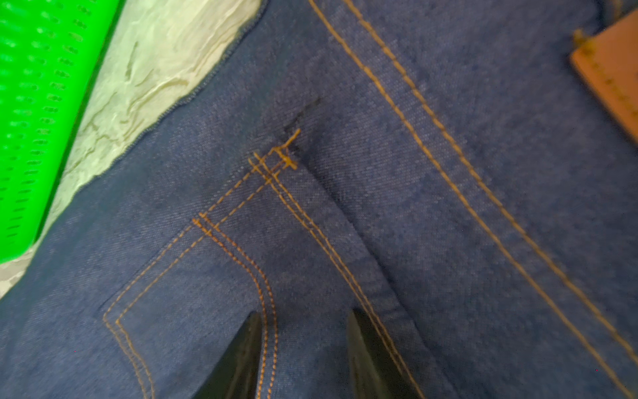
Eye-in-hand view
Straight-line range from the fingertips to the back pocket at x=193, y=293: 0.060 m.
